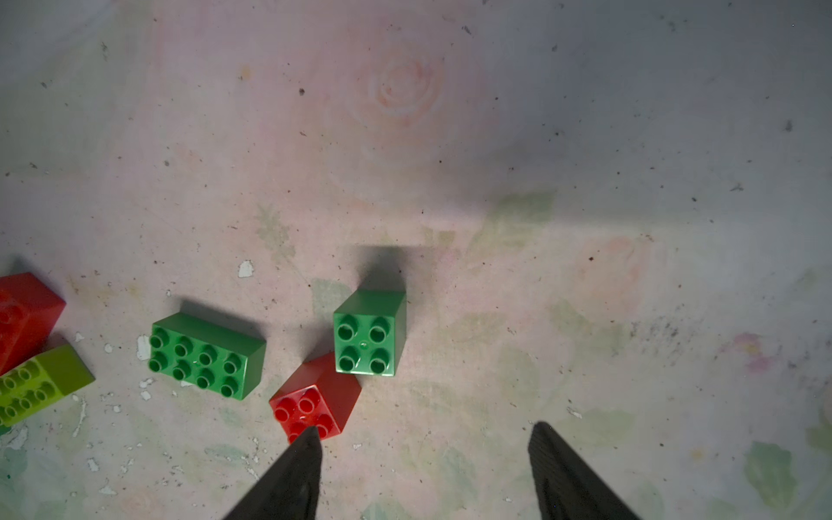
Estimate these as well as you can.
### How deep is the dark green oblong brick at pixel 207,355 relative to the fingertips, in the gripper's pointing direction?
8.0cm

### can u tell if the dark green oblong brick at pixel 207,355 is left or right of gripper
left

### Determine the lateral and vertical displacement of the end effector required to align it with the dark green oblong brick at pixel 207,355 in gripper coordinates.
13.8cm left / 4.2cm down

